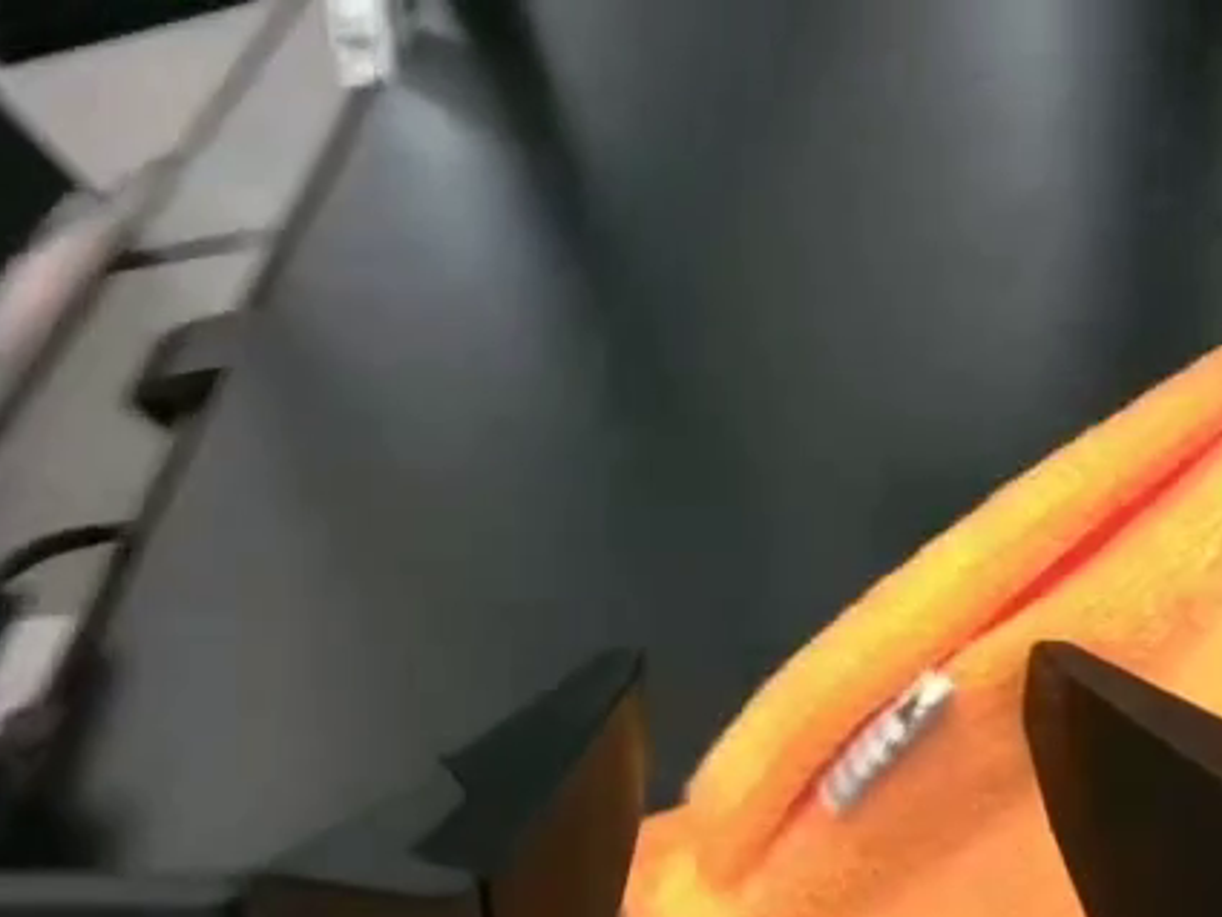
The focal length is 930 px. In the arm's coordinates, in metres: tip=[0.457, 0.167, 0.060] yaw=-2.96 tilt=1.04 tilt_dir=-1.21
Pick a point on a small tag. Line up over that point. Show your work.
Small tag: pixel (884, 754)
Spot straight below the gripper: (853, 717)
Gap right in the picture ≈ 0.002 m
Gap up in the picture ≈ -0.003 m
Picture right, in the arm's axes = (cos(yaw), sin(yaw)) = (cos(-2.96), sin(-2.96)) = (-0.984, -0.181)
Picture up, in the arm's axes = (-sin(yaw), cos(yaw)) = (0.181, -0.984)
Move = gap right * picture right + gap up * picture up = 0.002 * (-0.984, -0.181) + (-0.003) * (0.181, -0.984) = (-0.003, 0.003) m
New position = tip + move = (0.457, 0.167) + (-0.003, 0.003) = (0.454, 0.170) m
Distance to move = sqrt((-0.003)^2 + 0.003^2) = 0.004 m
Lined up to begin with (within 0.02 m)? 0.004 < 0.02, so yes
